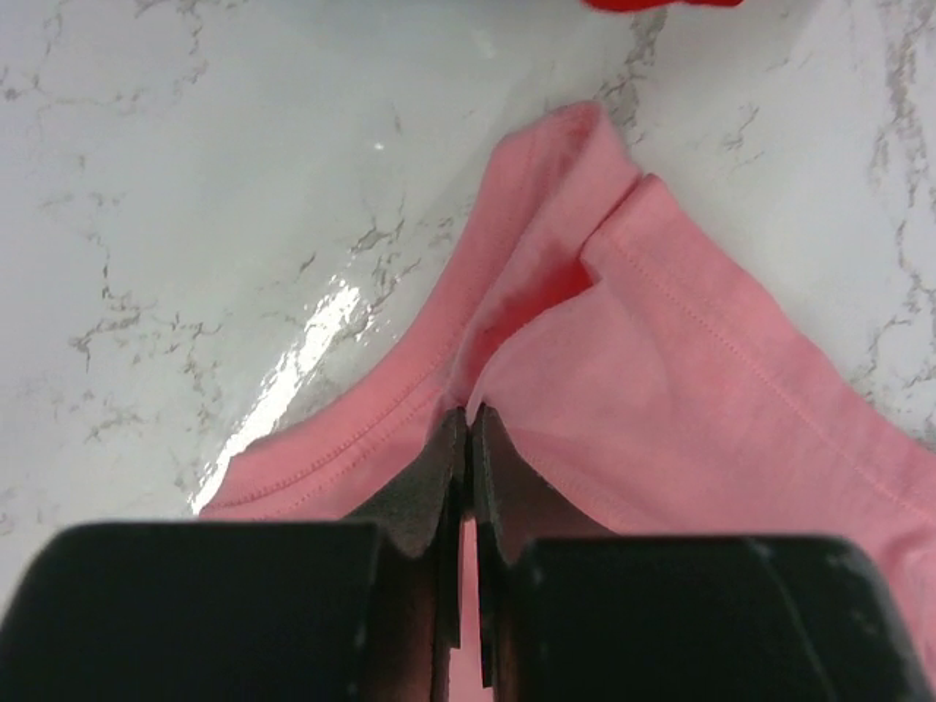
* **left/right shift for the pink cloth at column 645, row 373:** 2.4 in right
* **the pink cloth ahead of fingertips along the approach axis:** 1.6 in
